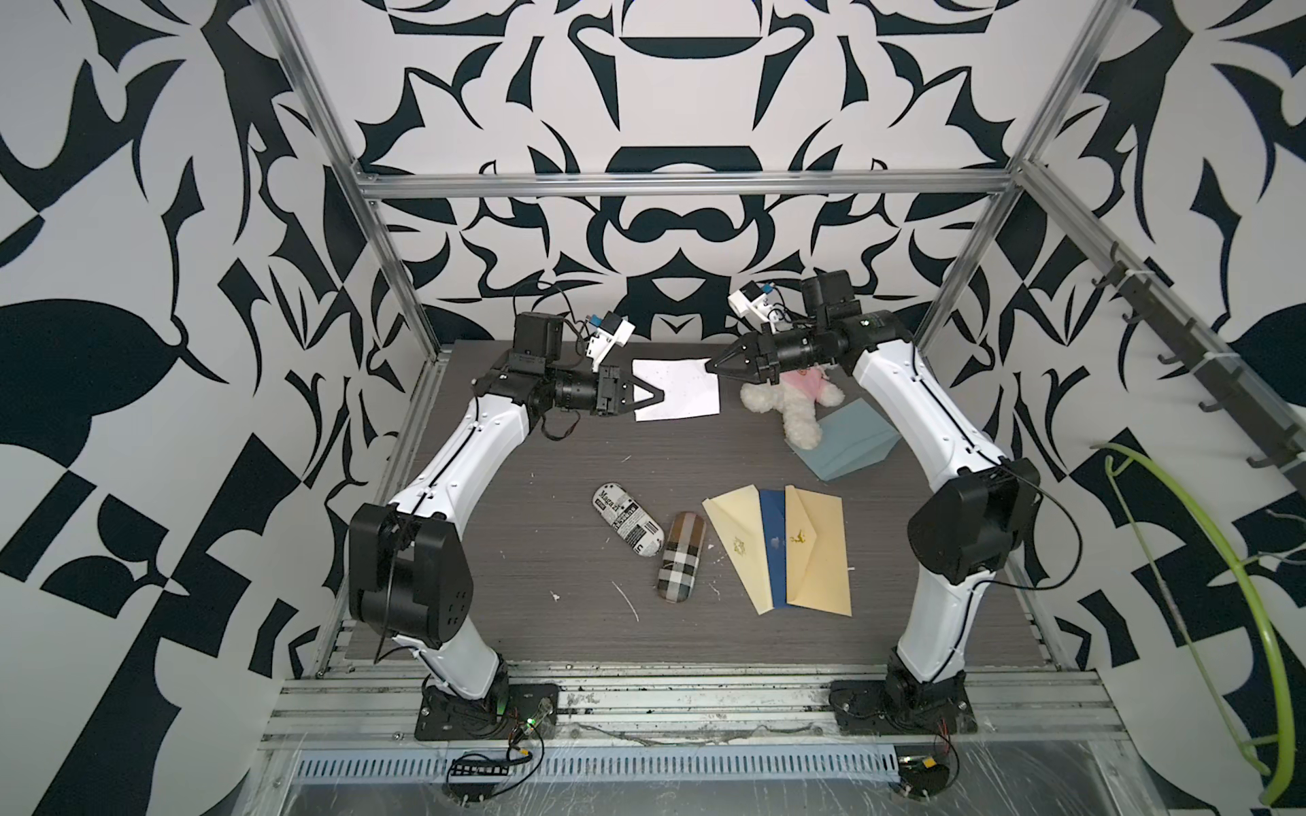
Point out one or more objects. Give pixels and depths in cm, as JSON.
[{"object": "brown plaid glasses case", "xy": [679, 564], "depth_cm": 85.9}, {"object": "white black patterned glasses case", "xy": [620, 510], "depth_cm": 92.2}]
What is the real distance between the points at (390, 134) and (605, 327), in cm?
54.4
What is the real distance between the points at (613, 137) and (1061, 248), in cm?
77.2
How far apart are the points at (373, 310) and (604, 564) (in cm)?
67.3
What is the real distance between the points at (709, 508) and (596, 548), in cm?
21.9
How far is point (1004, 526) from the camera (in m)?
0.54
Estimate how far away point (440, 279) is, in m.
1.12
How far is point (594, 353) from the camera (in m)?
0.73
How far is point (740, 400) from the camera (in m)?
1.00
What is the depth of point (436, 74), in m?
0.81
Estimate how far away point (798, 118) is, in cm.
87.3
